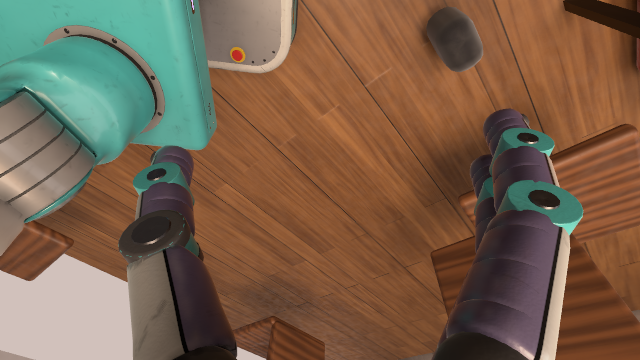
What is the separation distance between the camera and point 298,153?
4.869 feet

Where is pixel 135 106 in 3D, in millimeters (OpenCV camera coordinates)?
(-221, -88, 353)

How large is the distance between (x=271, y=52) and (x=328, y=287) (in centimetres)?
189.8

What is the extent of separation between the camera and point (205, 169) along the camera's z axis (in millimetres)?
1580

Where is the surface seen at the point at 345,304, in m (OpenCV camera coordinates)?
(0.217, 1.061, 2.508)

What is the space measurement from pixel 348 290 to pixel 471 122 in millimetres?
1600

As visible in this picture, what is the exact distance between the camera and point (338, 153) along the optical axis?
1.47m

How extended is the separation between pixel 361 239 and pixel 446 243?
0.55 metres

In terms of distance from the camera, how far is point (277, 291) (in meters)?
2.41

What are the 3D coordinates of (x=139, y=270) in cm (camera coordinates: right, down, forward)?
(-4.3, 2.2, 7.0)

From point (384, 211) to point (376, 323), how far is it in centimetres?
151.8

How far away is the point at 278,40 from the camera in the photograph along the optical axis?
0.90m

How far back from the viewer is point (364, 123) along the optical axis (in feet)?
4.45

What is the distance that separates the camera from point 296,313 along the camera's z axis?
265.8 centimetres

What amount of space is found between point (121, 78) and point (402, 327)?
3.02 m

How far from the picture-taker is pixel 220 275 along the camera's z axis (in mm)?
2285

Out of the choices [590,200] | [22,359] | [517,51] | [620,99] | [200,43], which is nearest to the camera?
[200,43]

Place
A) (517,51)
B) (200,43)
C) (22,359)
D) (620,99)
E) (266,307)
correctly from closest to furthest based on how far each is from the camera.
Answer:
1. (200,43)
2. (517,51)
3. (620,99)
4. (266,307)
5. (22,359)

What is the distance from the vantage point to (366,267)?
2.13 meters

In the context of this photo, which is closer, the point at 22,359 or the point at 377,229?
the point at 377,229

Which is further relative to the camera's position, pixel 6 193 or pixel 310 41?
pixel 310 41

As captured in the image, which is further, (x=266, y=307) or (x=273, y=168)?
(x=266, y=307)

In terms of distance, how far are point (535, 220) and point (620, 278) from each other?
2983 millimetres
